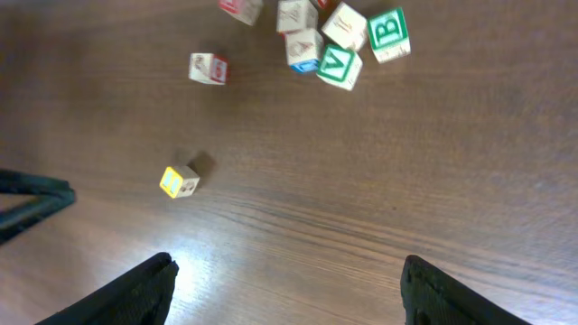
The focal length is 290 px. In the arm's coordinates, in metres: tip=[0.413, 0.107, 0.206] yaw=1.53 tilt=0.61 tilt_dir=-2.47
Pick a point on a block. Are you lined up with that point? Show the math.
Block: pixel (386, 26)
Spot straight below the gripper: (378, 201)
Error right in the picture: about 0.013 m
Error up in the picture: about 0.155 m
Picture right, in the arm's axes = (cos(yaw), sin(yaw)) = (cos(1.53), sin(1.53)) = (0.041, 0.999)
Picture up, in the arm's axes = (-sin(yaw), cos(yaw)) = (-0.999, 0.041)
Move = error right * picture right + error up * picture up = 0.013 * (0.041, 0.999) + 0.155 * (-0.999, 0.041) = (-0.154, 0.019) m
Target = tip + move = (0.413, 0.107) + (-0.154, 0.019) = (0.259, 0.126) m
Distance to move = sqrt((-0.154)^2 + 0.019^2) = 0.155 m
Lined up (within 0.02 m)? 0.155 >= 0.02, so no
